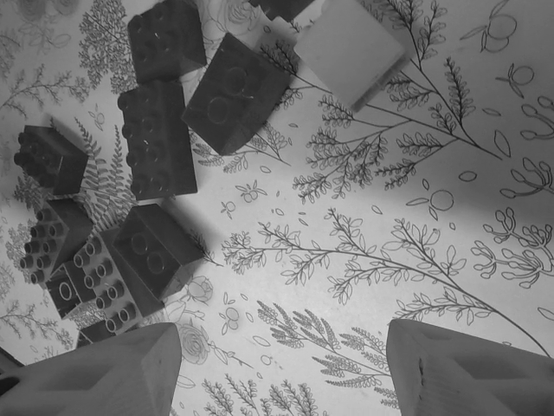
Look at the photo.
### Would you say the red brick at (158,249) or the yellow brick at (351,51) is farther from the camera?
red brick

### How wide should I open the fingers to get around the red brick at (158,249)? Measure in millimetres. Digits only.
52

